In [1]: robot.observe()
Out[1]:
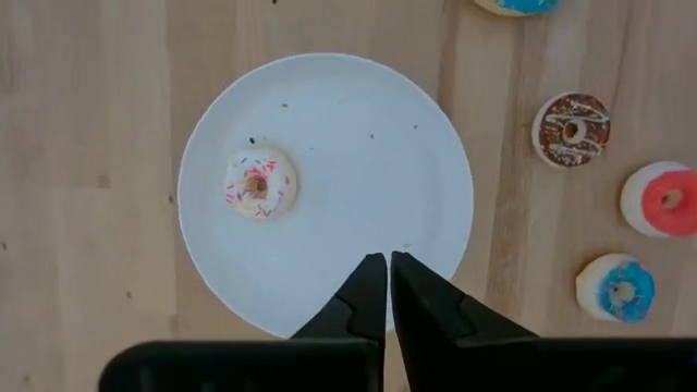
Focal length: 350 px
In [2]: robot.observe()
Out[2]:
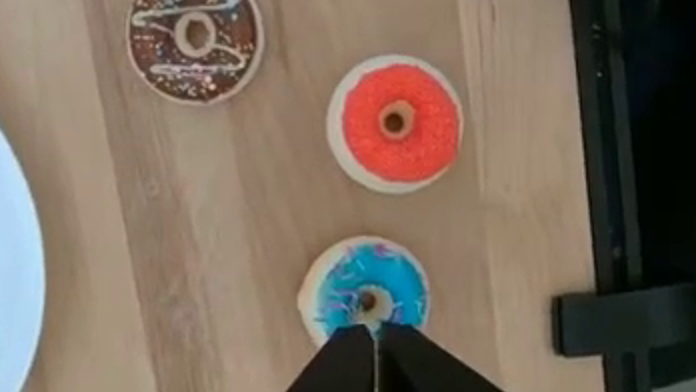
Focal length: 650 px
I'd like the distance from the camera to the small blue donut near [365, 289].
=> 9.6 in.
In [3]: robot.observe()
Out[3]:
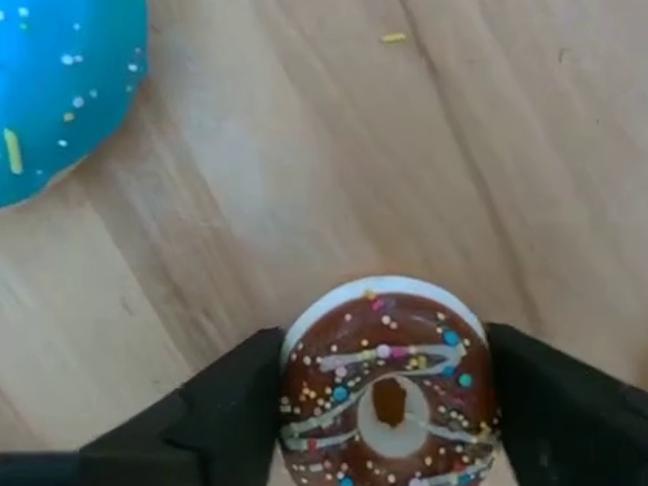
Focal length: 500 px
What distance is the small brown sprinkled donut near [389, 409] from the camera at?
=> Approximately 3.5 in.
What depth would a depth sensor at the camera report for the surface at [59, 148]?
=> It's roughly 3.2 in from the lens.
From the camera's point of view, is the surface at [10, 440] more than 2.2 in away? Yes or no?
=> Yes
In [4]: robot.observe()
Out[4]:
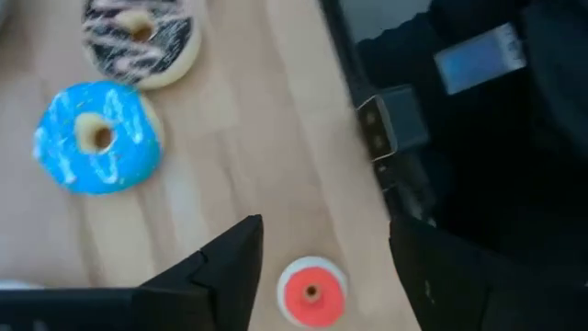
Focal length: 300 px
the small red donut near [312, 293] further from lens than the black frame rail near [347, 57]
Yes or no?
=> No
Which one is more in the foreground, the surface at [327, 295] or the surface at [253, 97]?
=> The surface at [327, 295] is closest.
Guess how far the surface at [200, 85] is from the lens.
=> It's about 9.3 in away.
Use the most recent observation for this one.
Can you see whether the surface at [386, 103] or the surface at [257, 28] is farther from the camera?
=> Probably the surface at [257, 28].
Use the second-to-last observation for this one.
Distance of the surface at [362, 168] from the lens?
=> About 3.8 in from the camera.
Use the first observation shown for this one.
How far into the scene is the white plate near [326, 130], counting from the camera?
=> The white plate near [326, 130] sits about 9.6 in away.
